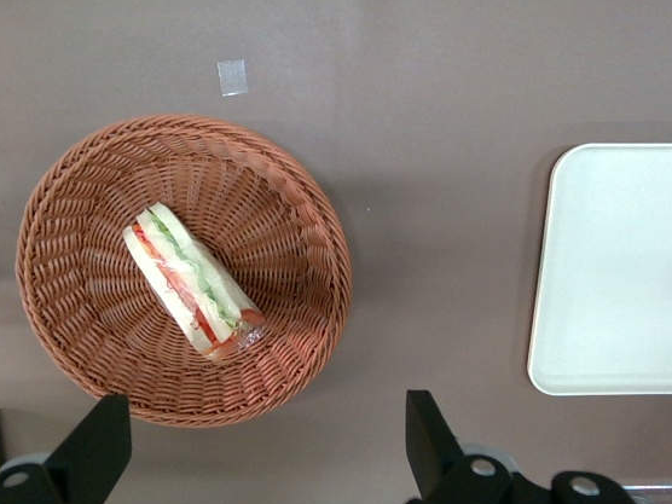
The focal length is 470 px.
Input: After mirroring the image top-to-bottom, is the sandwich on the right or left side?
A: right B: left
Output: B
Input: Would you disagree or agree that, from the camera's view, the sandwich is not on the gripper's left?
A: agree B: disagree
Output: B
